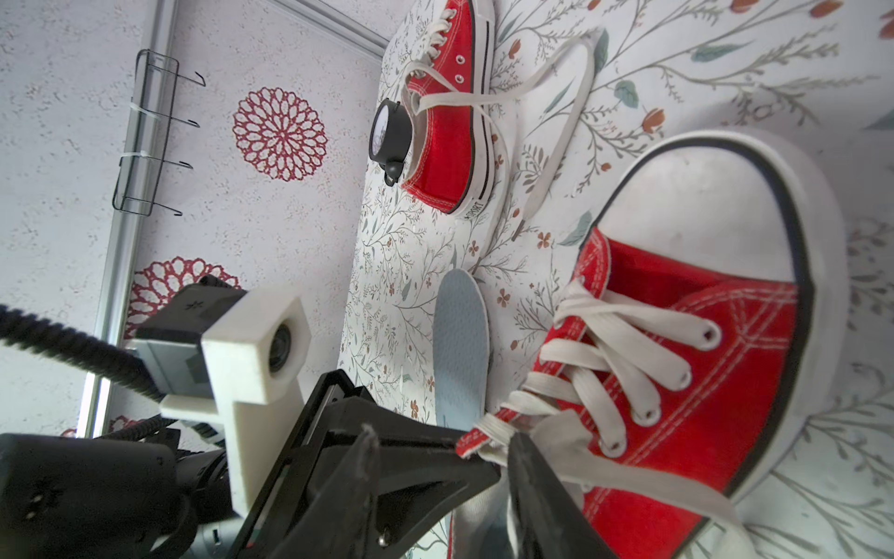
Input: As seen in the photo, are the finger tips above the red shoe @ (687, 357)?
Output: No.
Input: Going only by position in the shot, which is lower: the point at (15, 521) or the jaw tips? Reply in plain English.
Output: In the shot, the point at (15, 521) appears lower than the jaw tips.
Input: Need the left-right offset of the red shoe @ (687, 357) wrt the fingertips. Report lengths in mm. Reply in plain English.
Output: Should be 82 mm to the right.
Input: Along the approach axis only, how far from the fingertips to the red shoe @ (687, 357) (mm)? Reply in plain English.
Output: 21 mm more.
